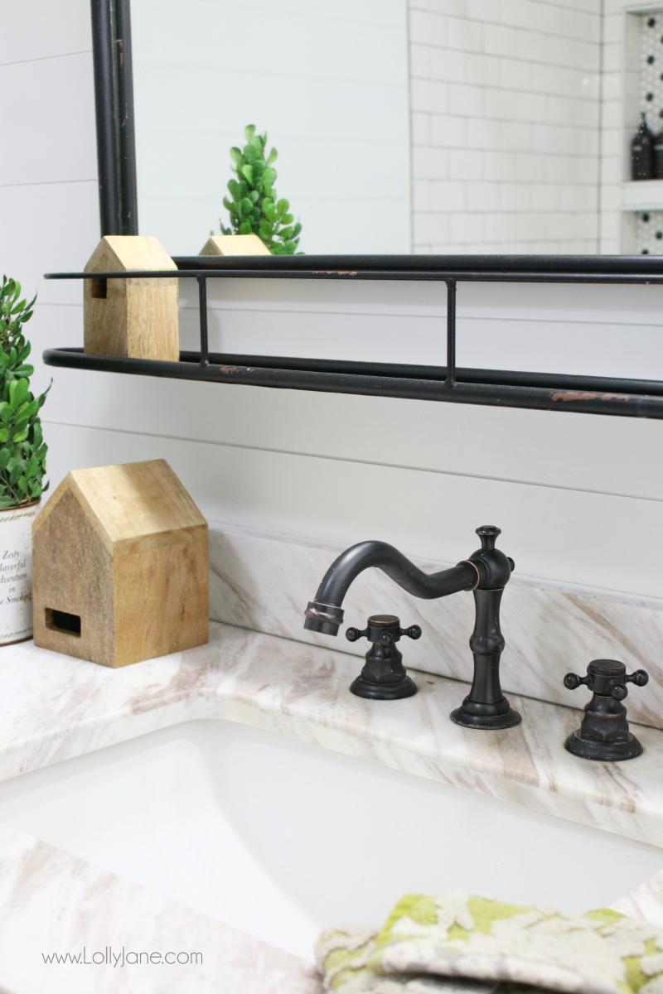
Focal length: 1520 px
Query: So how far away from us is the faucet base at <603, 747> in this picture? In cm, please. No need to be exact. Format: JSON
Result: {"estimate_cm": 97}
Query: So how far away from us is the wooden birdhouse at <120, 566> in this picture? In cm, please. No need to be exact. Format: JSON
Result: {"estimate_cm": 110}
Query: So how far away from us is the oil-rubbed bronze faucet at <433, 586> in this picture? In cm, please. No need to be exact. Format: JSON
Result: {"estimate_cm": 97}
